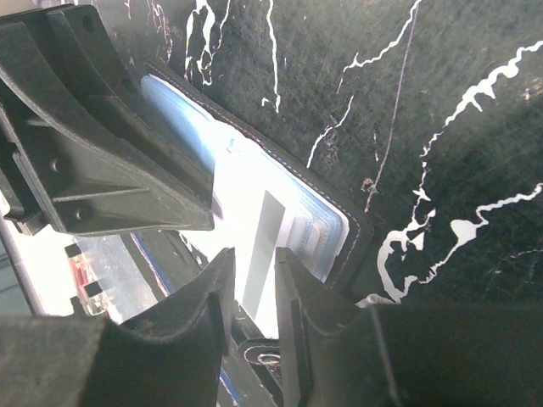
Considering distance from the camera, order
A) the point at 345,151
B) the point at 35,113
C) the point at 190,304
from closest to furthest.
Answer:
the point at 190,304, the point at 345,151, the point at 35,113

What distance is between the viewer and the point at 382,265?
132 mm

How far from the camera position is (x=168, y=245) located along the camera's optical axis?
32.3 centimetres

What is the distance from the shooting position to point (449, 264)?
11.2 centimetres

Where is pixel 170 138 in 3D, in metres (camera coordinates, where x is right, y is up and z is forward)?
(-0.053, 0.034, 0.192)

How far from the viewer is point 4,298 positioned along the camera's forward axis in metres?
2.044

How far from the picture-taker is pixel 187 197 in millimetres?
170

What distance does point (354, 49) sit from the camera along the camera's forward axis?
0.111 m

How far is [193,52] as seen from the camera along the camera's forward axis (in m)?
0.178

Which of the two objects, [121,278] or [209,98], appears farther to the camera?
[121,278]

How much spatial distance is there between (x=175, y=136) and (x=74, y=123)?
5.5 cm

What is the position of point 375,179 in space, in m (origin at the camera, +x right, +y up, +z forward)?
(0.034, 0.008, 0.121)

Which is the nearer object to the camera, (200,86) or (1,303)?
(200,86)

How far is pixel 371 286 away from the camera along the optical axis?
0.459 feet

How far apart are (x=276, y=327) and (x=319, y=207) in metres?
0.078

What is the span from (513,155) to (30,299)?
100.04 inches

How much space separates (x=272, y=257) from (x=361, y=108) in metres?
0.077

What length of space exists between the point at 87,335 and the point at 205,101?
0.154 m

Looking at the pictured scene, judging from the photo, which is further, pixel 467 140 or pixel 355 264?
pixel 355 264

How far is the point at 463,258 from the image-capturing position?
10.7 centimetres

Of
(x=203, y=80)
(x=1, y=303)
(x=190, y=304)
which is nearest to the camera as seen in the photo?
(x=190, y=304)

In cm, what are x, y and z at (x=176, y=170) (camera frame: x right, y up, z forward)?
(-5.1, 1.8, 19.4)

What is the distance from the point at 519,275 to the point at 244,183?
107mm
